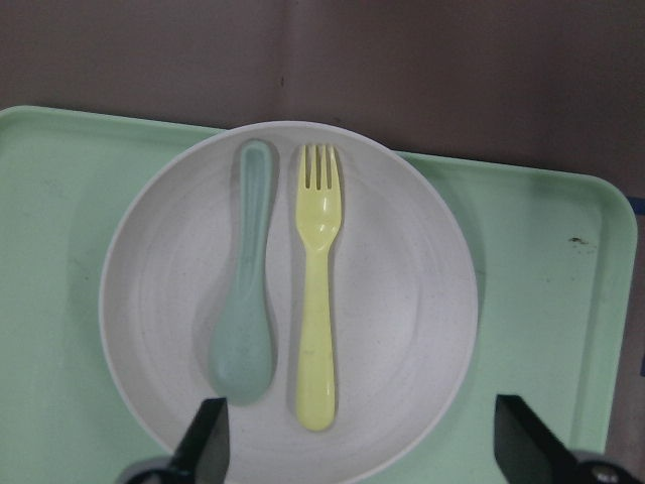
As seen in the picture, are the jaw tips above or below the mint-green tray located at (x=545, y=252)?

The jaw tips appear below the mint-green tray located at (x=545, y=252) in the picture.

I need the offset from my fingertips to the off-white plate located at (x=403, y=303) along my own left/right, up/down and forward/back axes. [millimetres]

Roughly 33 millimeters to the right, 12 millimeters up and 113 millimeters forward.

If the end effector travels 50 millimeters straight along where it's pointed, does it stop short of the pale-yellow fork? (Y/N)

Y.

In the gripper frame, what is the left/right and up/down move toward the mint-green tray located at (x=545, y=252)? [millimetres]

The in-plane displacement from the gripper axis to the mint-green tray located at (x=545, y=252) amounts to 118 millimeters to the right and 40 millimeters up.

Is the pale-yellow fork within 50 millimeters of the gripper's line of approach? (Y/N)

Y.

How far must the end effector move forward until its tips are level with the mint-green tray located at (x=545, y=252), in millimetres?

123 millimeters.

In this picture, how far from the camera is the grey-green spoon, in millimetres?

I'd estimate 263 millimeters.

